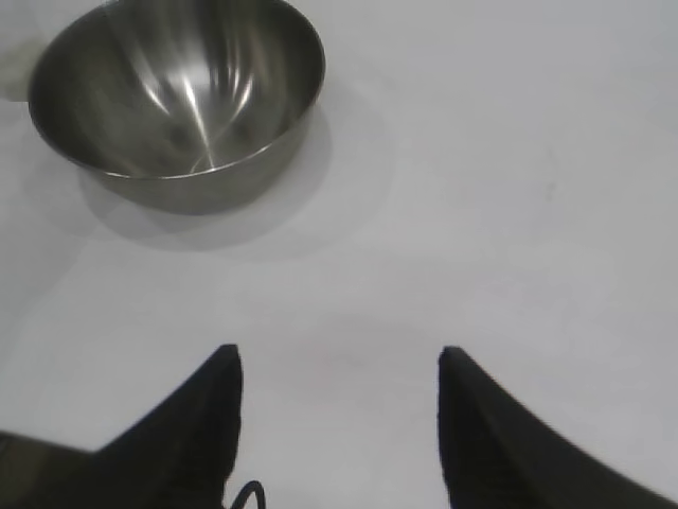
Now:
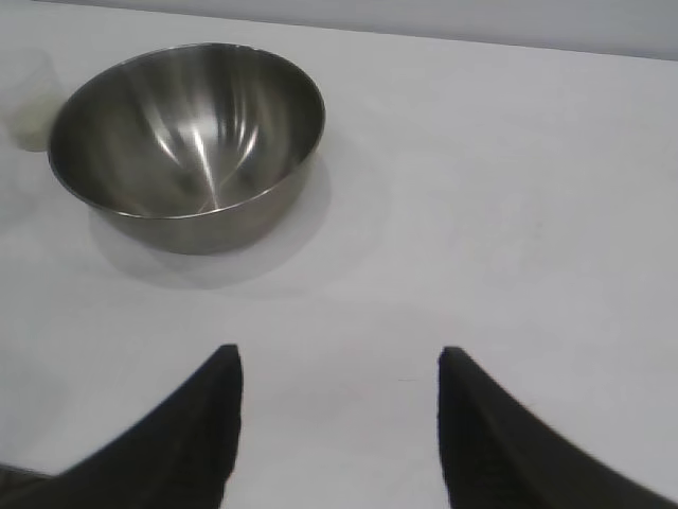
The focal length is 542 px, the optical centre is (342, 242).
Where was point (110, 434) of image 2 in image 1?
[108, 402]
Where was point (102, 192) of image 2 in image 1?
[89, 148]
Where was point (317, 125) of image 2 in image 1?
[316, 75]
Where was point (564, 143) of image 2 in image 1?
[578, 92]
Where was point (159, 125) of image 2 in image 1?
[147, 74]
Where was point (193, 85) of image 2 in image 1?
[182, 30]
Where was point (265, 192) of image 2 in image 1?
[263, 149]
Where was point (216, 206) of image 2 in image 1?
[211, 163]
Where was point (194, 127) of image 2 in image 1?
[184, 76]
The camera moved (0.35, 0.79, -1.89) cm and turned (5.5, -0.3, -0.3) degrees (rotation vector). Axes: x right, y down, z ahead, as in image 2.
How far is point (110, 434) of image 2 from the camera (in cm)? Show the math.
Match in image 1: (108, 402)
Lens distortion: small
Corrected for the turn = (108, 402) rotated by (-5.5, 0.3, 0.3) degrees = (103, 459)
Disparity in y = 459 - 434 = 25 px
Pixels from centre = 459 - 242 = 217 px
Depth = (focal length × move down - pixels from centre × move ahead) / disparity = (542 × 0.79 - 217 × (-1.89)) / 25 = (428.18 - (-410.13)) / 25 = 838.31 / 25 = 33.5 cm
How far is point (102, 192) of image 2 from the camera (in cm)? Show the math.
Match in image 1: (89, 148)
Lens distortion: small
Corrected for the turn = (89, 148) rotated by (-5.5, 0.3, 0.3) degrees = (96, 200)
Disparity in y = 200 - 192 = 8 px, too small to triangulate
Estimated depth ≈ 42.4 cm
